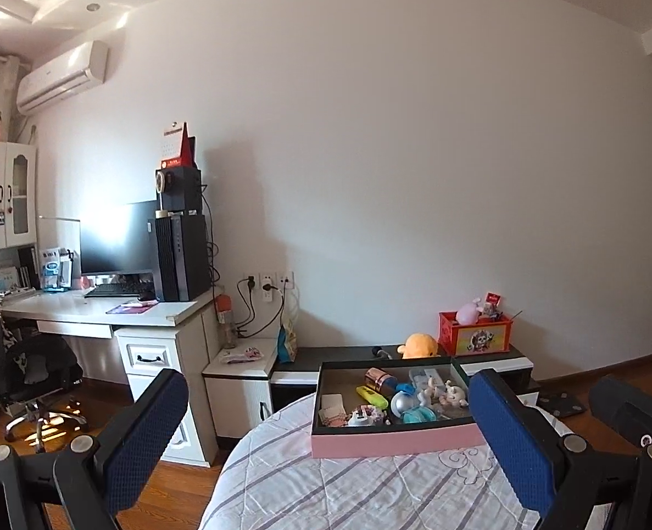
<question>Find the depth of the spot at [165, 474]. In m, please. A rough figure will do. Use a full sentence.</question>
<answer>The camera's distance to the spot at [165, 474] comes out to 1.2 m.</answer>
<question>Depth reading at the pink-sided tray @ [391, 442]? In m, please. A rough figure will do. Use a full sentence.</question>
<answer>In camera coordinates, the pink-sided tray @ [391, 442] has a depth of 0.4 m.</answer>
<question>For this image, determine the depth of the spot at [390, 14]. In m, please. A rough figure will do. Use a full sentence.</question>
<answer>Looking through the camera, the spot at [390, 14] is about 1.5 m away.</answer>
